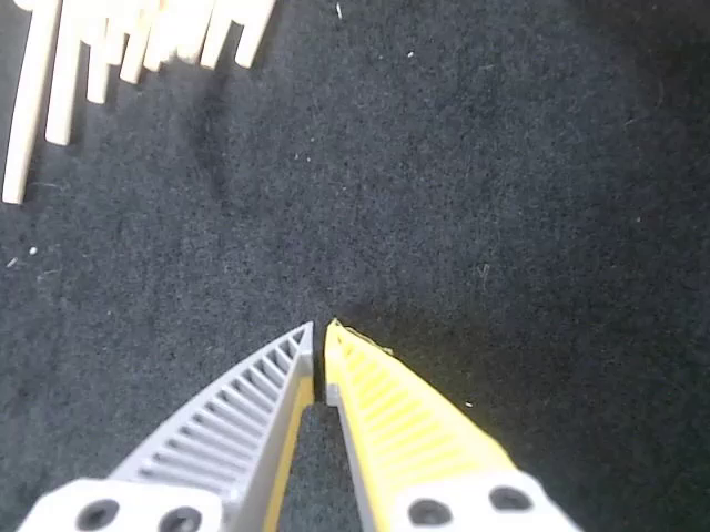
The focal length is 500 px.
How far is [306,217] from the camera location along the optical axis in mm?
138

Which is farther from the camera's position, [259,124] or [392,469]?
[259,124]

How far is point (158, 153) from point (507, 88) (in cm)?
9.8

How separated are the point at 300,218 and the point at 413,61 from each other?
0.174ft

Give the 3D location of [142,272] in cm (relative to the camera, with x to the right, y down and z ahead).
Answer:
(-5.6, 0.3, 14.2)

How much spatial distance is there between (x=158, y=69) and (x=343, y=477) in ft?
0.406

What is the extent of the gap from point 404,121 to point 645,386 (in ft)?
0.301

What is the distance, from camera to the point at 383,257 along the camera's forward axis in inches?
5.34

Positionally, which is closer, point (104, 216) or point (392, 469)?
point (392, 469)

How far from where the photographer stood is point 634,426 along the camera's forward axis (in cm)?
12.7

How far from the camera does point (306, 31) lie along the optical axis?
5.58 inches

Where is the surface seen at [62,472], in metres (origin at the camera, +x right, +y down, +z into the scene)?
(-0.078, 0.059, 0.140)

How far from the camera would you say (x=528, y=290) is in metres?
0.131

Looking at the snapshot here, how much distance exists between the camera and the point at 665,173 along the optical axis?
13.0 centimetres

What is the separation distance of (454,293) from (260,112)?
73 millimetres

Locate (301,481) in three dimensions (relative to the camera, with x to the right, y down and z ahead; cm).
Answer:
(-1.1, 5.9, 13.4)

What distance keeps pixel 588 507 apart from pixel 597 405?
25 mm

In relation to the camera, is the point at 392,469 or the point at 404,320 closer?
the point at 392,469

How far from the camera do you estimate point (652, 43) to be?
132 millimetres

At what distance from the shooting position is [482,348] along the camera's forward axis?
0.131 metres

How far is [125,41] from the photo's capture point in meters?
0.143
